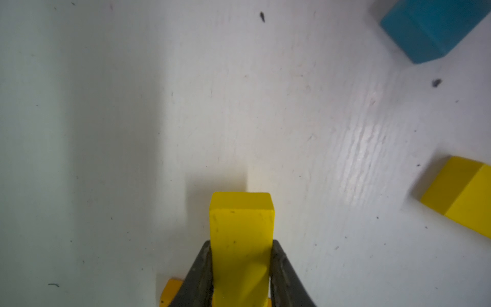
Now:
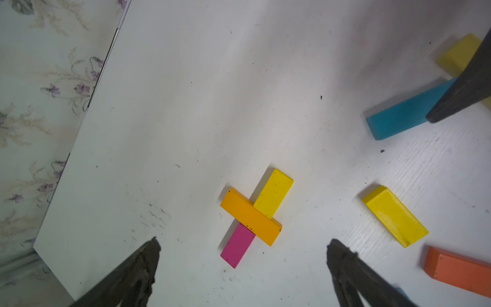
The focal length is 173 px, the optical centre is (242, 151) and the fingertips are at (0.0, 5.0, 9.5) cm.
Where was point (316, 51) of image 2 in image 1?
out of view
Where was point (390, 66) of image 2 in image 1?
out of view
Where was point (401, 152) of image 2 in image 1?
[475, 73]
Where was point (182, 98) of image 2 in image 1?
out of view
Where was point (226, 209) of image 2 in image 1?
out of view
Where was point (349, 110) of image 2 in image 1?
[335, 20]
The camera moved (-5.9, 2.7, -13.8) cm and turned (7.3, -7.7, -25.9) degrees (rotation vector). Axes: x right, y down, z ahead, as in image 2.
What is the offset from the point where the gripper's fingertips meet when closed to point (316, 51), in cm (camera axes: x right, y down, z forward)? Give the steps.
In image 1: out of view, so can't triangulate
Estimated depth: about 23.3 cm
Right of the camera: about 10.0 cm
Down from the camera: about -12.6 cm
From the fingertips = (right, down, depth) - fingertips = (10.0, -12.6, 23.3) - (0.0, 5.0, 9.5) = (10.0, -17.6, 13.8) cm
Between the fingers? no
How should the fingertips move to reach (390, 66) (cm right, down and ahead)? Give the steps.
In image 1: out of view, so can't triangulate
Estimated depth: about 21.0 cm
Right of the camera: about 18.0 cm
Down from the camera: about -9.7 cm
From the fingertips = (right, down, depth) - fingertips = (18.0, -9.7, 21.0) - (0.0, 5.0, 9.5) = (18.0, -14.7, 11.5) cm
Between the fingers? no
